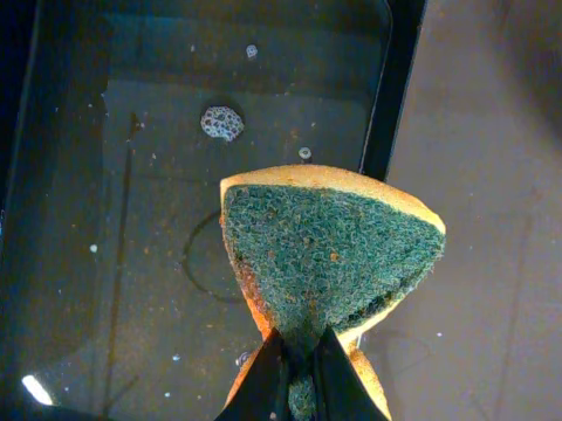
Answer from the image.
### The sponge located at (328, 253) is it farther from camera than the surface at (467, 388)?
nope

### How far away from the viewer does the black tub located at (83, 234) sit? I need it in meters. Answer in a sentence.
The black tub located at (83, 234) appears at a camera distance of 0.200 m.

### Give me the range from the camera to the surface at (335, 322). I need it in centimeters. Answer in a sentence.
From where the picture was taken, the surface at (335, 322) is about 8.2 cm away.

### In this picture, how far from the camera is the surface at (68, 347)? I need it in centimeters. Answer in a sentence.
In this image, the depth of the surface at (68, 347) is roughly 20.4 cm.

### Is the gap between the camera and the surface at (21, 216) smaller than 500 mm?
yep

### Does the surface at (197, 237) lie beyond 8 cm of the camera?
yep

